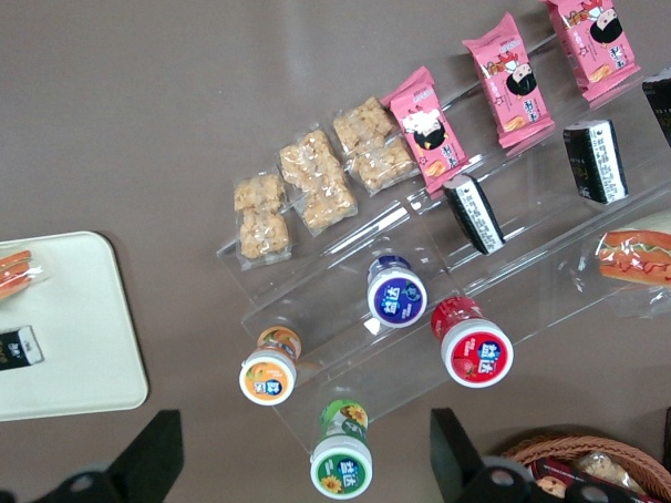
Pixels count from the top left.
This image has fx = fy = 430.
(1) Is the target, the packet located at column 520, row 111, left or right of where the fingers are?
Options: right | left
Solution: right
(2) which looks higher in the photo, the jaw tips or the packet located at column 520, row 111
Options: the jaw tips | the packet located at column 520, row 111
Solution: the packet located at column 520, row 111
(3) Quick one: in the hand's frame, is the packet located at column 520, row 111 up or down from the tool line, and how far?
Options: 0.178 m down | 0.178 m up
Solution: 0.178 m up
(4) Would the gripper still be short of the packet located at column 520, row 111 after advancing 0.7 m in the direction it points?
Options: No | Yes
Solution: No
